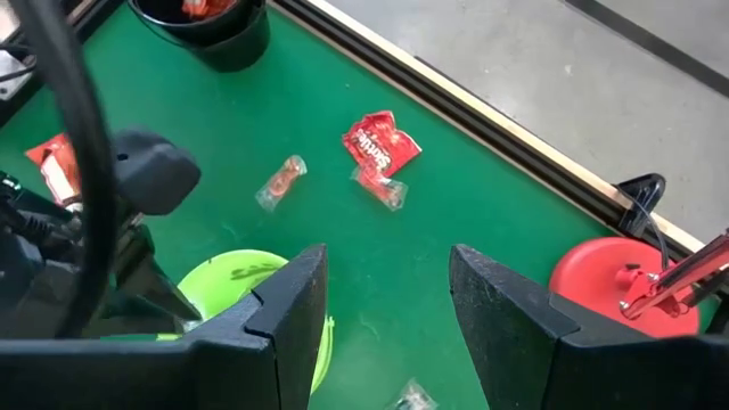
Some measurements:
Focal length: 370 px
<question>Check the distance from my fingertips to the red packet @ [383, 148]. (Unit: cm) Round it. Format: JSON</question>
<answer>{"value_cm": 35}</answer>
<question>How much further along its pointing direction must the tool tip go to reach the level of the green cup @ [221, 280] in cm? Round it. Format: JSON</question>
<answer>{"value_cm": 23}</answer>
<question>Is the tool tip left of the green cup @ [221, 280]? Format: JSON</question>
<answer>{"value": false}</answer>
